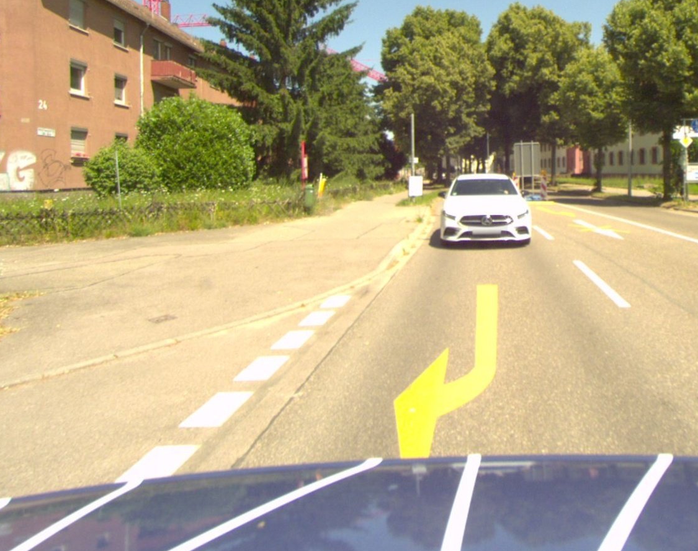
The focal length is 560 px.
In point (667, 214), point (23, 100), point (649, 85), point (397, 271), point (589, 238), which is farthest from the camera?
point (23, 100)

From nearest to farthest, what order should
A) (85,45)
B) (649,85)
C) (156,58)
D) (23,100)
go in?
1. (649,85)
2. (23,100)
3. (85,45)
4. (156,58)

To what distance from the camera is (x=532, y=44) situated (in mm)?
45240

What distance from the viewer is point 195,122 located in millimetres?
26087

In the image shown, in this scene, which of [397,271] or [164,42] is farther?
[164,42]

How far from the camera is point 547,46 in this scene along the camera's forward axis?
3999 centimetres

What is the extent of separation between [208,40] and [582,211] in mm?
22719

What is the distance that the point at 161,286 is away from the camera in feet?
28.6

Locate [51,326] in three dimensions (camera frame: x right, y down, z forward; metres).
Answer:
(-2.99, 0.45, 7.02)

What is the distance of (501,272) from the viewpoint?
8650 mm

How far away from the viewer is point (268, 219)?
16847 millimetres

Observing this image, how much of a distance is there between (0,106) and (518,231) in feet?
66.1

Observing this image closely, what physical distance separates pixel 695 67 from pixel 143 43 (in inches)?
1051

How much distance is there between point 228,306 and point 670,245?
887 cm

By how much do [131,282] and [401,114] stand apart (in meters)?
37.6

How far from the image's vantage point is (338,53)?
32100 millimetres

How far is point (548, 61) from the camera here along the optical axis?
126 ft

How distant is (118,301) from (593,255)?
743cm

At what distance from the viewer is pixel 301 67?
30.1 meters

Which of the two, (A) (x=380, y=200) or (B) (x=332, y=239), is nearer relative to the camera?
(B) (x=332, y=239)

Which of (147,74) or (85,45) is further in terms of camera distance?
(147,74)

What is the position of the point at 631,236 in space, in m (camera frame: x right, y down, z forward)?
(6.77, -0.82, 12.51)

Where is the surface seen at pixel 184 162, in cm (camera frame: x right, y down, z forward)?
(-668, -491, 2577)
